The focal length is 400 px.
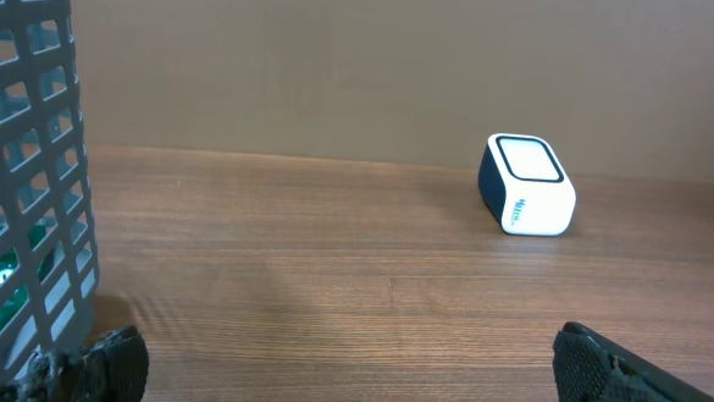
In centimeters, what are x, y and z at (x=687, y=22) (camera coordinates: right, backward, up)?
(46.2, -55.7, 24.9)

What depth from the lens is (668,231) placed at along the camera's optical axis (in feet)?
1.740

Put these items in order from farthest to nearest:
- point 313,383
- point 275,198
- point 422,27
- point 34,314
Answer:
point 422,27 > point 275,198 > point 313,383 > point 34,314

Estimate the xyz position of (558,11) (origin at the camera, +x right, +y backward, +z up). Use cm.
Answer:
(27.3, -54.0, 25.7)

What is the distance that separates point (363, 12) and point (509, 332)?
16.80 inches

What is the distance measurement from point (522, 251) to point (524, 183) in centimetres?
7.9

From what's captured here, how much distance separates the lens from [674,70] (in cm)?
58.9

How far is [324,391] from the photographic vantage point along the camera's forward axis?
27.6cm

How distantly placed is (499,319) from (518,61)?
388mm

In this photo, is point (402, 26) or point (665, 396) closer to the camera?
point (665, 396)

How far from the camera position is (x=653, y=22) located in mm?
553

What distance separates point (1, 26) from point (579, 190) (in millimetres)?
675

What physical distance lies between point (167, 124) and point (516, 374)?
1.820 feet

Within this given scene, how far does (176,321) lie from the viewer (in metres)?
0.314

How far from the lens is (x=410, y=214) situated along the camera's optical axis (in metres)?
0.503

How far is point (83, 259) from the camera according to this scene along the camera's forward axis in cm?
28.6

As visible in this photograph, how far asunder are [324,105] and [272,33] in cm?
12.0

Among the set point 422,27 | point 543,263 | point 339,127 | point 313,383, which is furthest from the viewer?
point 339,127

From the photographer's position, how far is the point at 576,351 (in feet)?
0.277

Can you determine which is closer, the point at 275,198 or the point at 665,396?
the point at 665,396

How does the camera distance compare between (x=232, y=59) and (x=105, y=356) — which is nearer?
(x=105, y=356)

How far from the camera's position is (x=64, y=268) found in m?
0.245

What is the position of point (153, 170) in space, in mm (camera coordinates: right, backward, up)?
(-278, -533, 41)
